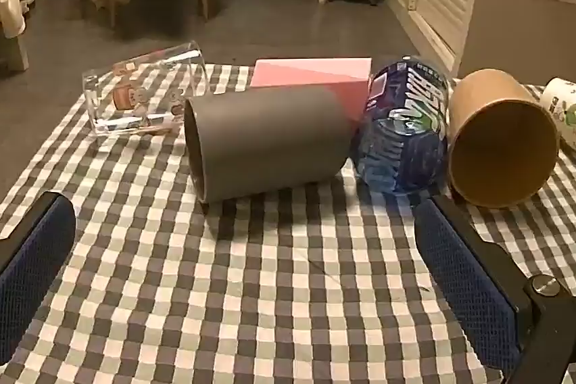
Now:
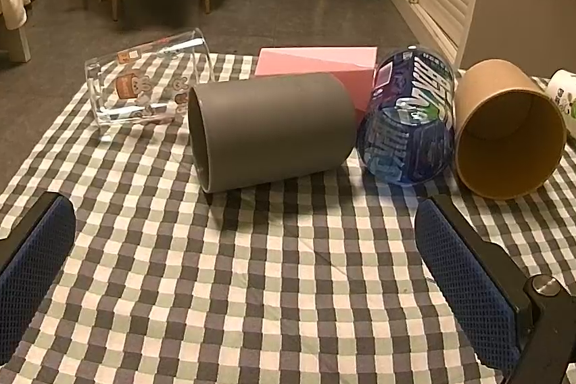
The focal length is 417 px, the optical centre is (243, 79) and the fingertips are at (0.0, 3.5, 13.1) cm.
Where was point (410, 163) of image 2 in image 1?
[404, 173]
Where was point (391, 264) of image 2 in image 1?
[384, 273]
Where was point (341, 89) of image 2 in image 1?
[335, 100]
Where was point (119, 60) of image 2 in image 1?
[116, 72]
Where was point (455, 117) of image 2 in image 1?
[448, 127]
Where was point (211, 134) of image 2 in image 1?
[206, 145]
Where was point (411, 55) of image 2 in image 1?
[405, 65]
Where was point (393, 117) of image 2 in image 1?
[387, 127]
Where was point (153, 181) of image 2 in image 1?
[149, 191]
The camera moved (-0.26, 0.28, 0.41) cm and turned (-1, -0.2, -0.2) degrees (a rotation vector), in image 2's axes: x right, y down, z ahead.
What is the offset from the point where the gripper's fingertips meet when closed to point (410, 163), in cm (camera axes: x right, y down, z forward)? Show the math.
Same point in image 1: (404, 173)
Lens distortion: too large to triangulate
Depth by eye ~ 26.1 cm
Right of the camera ~ 11.2 cm
Down from the camera ~ 5.7 cm
Offset = (right, down, depth) - fingertips = (11.2, 5.7, 26.1) - (0.0, 3.5, 13.1) = (11.2, 2.2, 13.0) cm
Would closing now pinch that exact spot? no
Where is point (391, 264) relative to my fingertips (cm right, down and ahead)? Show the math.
Same point in image 1: (384, 273)
Lens distortion: too large to triangulate
Depth by eye ~ 21.6 cm
Right of the camera ~ 8.7 cm
Down from the camera ~ 10.9 cm
Offset = (right, down, depth) - fingertips = (8.7, 10.9, 21.6) - (0.0, 3.5, 13.1) = (8.7, 7.4, 8.5) cm
Would closing now pinch that exact spot? no
